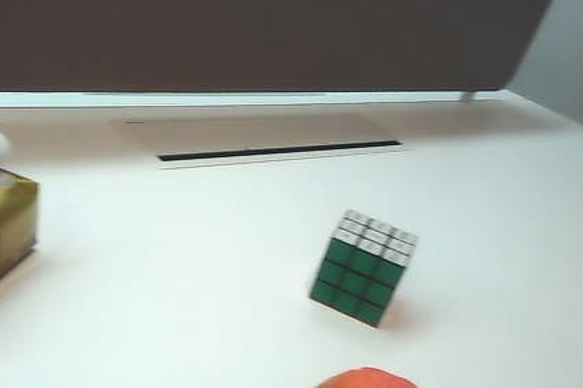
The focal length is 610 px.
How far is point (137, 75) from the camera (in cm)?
70.0
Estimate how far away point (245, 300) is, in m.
0.46
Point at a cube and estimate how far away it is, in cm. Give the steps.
Position in the image: (368, 253)
Endpoints: (342, 311), (382, 222)
Apparent size = sqrt((382 - 342)^2 + (311 - 222)^2) = 98 px
Physical size ≈ 7.7 cm
Distance = focal length * physical size / apparent size = 610 * 7.7 / 98 = 47.9 cm
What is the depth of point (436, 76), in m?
0.99
